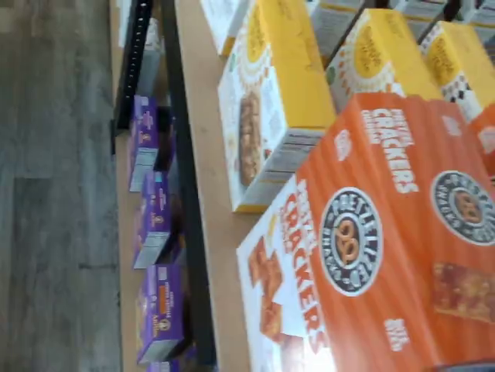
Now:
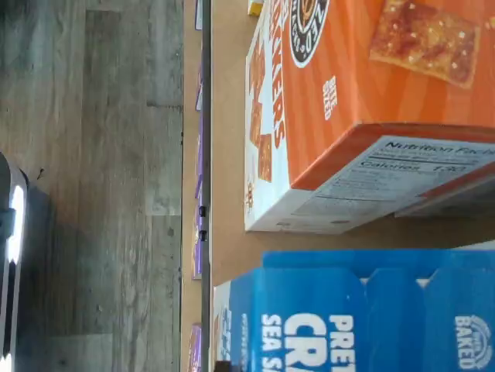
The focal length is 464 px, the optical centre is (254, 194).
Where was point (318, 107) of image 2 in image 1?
[380, 337]
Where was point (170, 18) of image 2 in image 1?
[101, 181]
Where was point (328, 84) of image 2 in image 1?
[392, 322]
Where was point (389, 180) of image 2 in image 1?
out of view
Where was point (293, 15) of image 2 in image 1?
[326, 249]
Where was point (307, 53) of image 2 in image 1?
[354, 287]
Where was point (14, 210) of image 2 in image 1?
out of view
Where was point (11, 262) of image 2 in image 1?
out of view
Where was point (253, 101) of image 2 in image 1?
[263, 298]
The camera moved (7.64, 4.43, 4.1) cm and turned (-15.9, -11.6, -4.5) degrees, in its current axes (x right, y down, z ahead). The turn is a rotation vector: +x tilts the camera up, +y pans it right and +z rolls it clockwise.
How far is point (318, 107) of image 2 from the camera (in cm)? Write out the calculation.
Same point in image 1: (380, 337)
Lens distortion: small
Without the rotation = (380, 337) rotated by (15.9, 11.6, 4.5) degrees = (472, 223)
Disparity in x = 472 − 318 = 154 px
Pixels from centre = 472 − 254 = 218 px
Depth = (focal length × move right − pixels from centre × move ahead) ÷ disparity = (464 × 7.64 − 218 × 4.1) ÷ 154 = (3544.96 − 893.8) ÷ 154 = 2651.16 ÷ 154 = 17.2 cm
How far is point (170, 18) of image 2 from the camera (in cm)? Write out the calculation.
Same point in image 1: (101, 181)
Lens distortion: small
Without the rotation = (101, 181) rotated by (15.9, 11.6, 4.5) degrees = (202, 42)
Disparity in x = 202 − 170 = 32 px
Pixels from centre = 202 − 254 = -52 px
Depth = (focal length × move right − pixels from centre × move ahead) ÷ disparity = (464 × 7.64 − (-52) × 4.1) ÷ 32 = (3544.96 − (-213.2)) ÷ 32 = 3758.16 ÷ 32 = 117.4 cm
